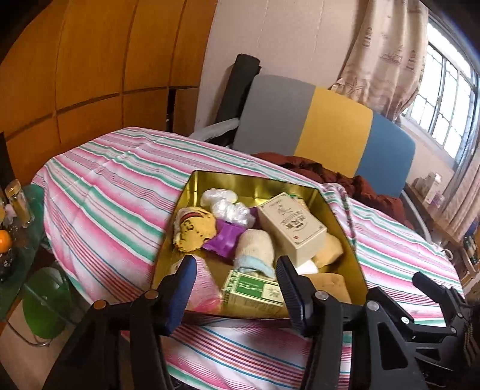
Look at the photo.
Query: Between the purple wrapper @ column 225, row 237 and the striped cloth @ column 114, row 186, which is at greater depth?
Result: The striped cloth.
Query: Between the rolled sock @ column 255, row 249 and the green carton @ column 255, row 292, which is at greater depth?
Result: The rolled sock.
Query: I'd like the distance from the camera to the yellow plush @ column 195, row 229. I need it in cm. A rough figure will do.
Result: Around 24 centimetres.
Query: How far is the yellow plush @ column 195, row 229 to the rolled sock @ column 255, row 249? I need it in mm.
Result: Around 81 millimetres.
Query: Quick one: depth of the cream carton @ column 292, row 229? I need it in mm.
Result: Around 227 millimetres.
